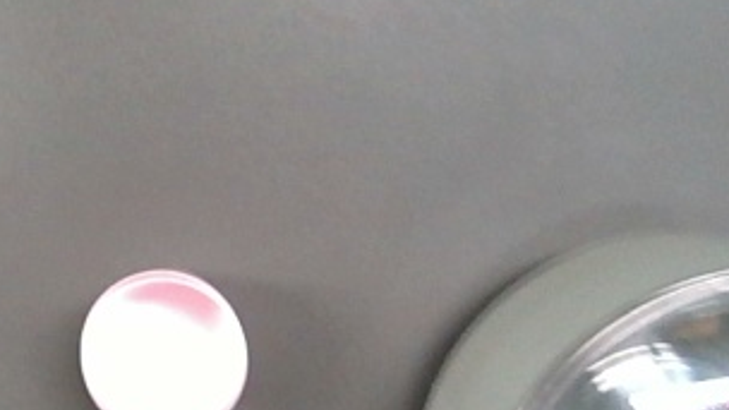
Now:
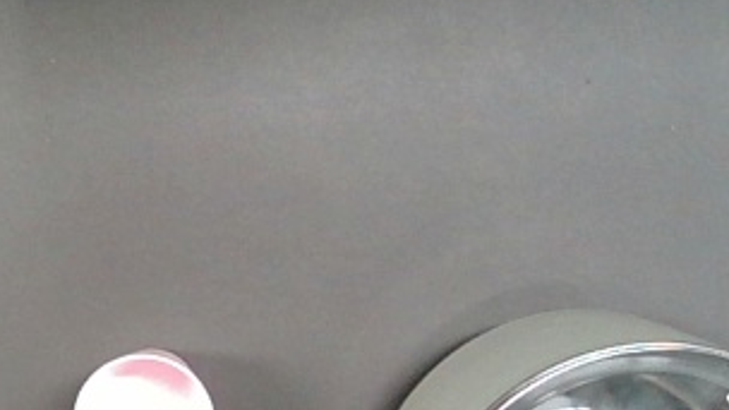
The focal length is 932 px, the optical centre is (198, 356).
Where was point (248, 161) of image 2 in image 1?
[289, 51]
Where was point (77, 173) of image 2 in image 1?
[89, 63]
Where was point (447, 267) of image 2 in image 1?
[519, 180]
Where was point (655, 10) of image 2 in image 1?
out of view
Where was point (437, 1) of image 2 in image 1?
out of view
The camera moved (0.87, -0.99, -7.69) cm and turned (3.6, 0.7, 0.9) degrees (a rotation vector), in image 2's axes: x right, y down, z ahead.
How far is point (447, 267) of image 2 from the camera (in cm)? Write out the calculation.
In image 1: (519, 180)
Lens distortion: small
Corrected for the turn = (519, 180) rotated by (-3.6, -0.7, -0.9) degrees = (501, 236)
Parallax in x = 501 − 447 = 54 px
Pixels from centre = 501 − 198 = 303 px
Depth = (focal length × move right − pixels from centre × move ahead) ÷ parallax = (932 × 0.87 − 303 × (-7.69)) ÷ 54 = (810.84 − (-2330.07)) ÷ 54 = 3140.91 ÷ 54 = 58.2 cm
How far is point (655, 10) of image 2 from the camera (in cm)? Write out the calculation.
In image 1: out of view, so can't triangulate
Depth ≈ 55.4 cm
